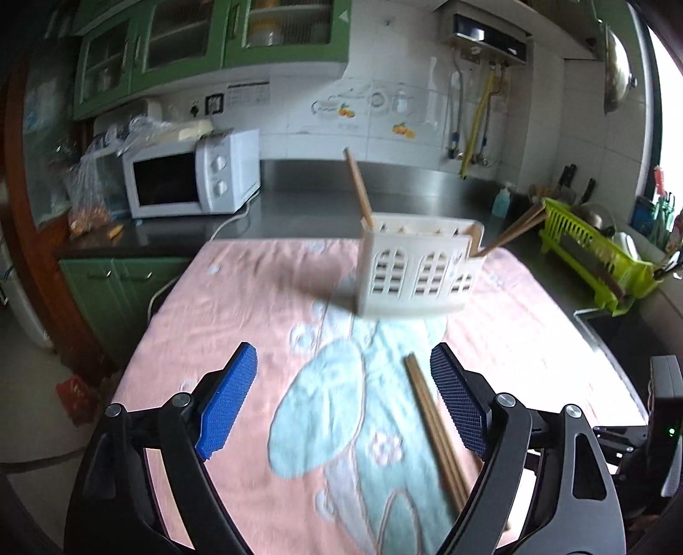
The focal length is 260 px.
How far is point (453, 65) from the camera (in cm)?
78.1
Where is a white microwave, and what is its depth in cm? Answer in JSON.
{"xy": [212, 174], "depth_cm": 66.0}
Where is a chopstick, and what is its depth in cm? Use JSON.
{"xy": [366, 211], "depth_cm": 34.8}
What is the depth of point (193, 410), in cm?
6.7
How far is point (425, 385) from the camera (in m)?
0.294
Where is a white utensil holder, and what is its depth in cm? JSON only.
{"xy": [416, 268], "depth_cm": 35.1}
